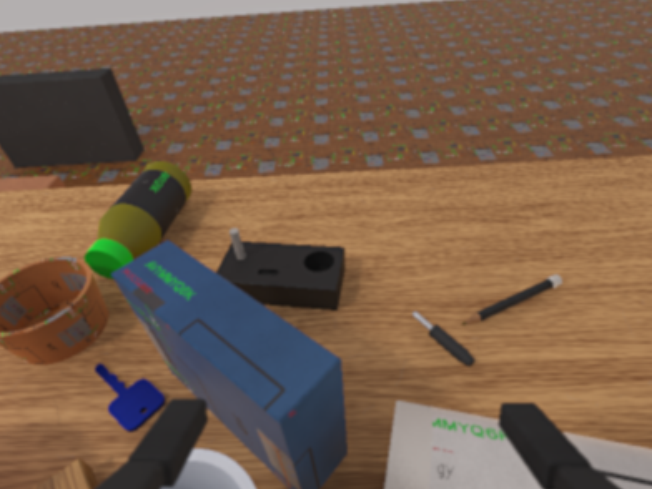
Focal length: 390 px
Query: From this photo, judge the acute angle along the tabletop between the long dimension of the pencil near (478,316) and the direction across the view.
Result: ~25 degrees
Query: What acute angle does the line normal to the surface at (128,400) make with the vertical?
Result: ~1 degree
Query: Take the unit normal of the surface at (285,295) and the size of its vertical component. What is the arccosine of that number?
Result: ~89 degrees
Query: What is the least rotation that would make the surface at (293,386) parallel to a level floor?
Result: ~0 degrees
